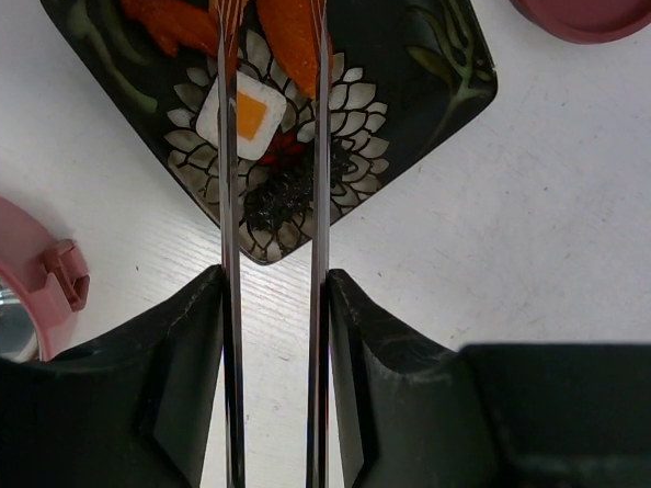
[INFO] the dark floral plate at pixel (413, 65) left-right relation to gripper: right
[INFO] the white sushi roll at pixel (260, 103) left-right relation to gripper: left
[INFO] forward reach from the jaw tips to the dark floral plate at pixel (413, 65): 16.2 cm
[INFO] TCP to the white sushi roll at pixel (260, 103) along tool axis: 11.4 cm
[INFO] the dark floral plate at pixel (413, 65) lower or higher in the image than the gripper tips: higher
